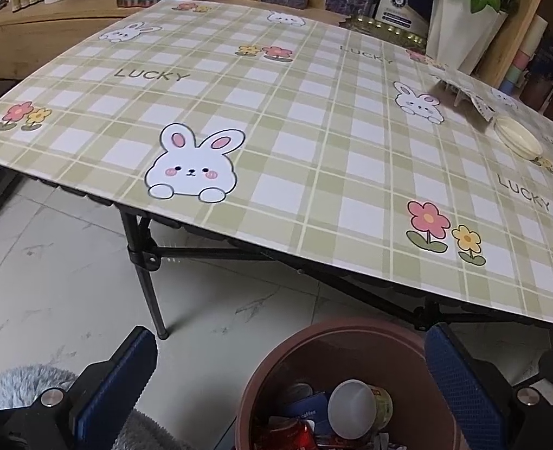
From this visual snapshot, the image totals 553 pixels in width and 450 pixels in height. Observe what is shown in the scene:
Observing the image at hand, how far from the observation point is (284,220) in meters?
0.234

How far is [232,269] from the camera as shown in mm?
768

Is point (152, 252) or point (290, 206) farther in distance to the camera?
point (152, 252)

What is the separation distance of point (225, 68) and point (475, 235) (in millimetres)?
330

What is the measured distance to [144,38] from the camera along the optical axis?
0.417 metres

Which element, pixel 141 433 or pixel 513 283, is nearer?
pixel 141 433

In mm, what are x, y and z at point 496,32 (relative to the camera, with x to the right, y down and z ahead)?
(492, -440, 540)

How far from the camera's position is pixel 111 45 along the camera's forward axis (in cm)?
39.6

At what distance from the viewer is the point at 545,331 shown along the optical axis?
74.8 centimetres

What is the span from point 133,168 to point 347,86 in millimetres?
280

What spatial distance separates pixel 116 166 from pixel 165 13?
441 millimetres

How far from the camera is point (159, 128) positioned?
280 millimetres

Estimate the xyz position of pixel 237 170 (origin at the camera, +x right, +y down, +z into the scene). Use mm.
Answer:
(-31, -43, 259)

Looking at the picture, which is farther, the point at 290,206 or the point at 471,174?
the point at 471,174

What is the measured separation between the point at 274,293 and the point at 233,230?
54.5 centimetres

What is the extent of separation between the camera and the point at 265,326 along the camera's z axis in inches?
27.23

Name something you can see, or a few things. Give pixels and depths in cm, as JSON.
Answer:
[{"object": "low table", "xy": [290, 131], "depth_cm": 30.3}, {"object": "cream lid", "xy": [515, 137], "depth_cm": 41.3}, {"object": "white-bottomed cup", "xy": [353, 407], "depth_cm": 39.6}, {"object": "flat wrapper", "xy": [466, 93], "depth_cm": 36.8}]

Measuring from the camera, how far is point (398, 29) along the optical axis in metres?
0.736
